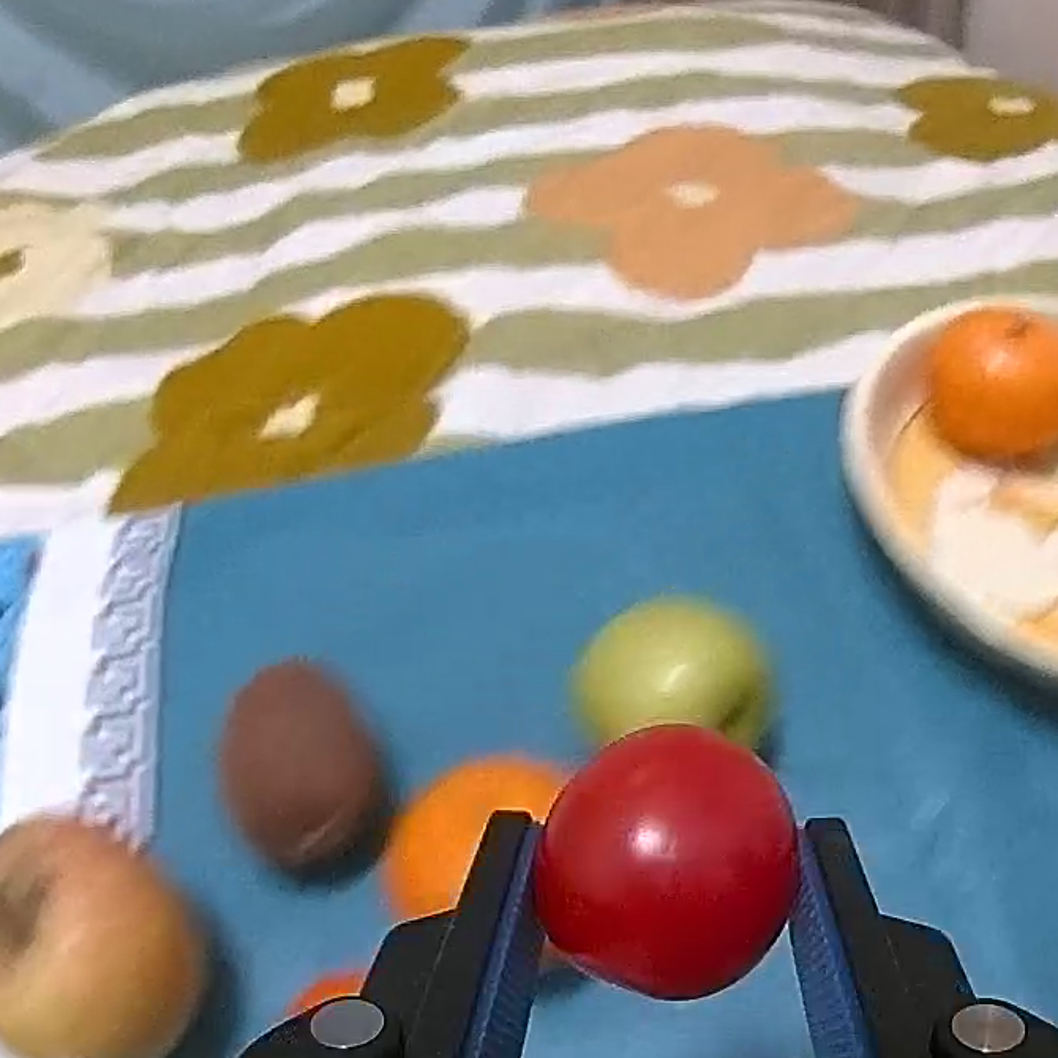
**In a depth visualization where nearer surfaces are drawn brighter, which would appear brighter, the green apple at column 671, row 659 or the red tomato at column 671, row 844?**
The red tomato

**If the photo were flipped upside down, which of the green apple or the red tomato at column 671, row 844 would end up nearer the bottom edge?**
The green apple

